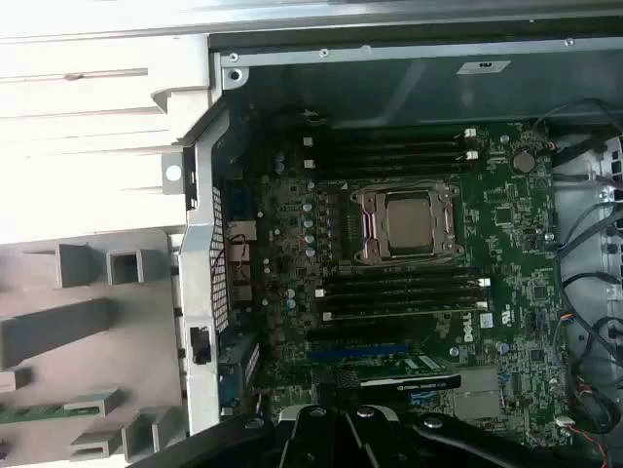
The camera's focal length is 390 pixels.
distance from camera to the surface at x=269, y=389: 35 cm
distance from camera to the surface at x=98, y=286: 36 cm
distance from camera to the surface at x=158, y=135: 38 cm
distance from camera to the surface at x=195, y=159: 22 cm
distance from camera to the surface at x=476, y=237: 36 cm
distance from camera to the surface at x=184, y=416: 36 cm
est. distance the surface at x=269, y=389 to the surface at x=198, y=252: 19 cm
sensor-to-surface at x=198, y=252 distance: 20 cm
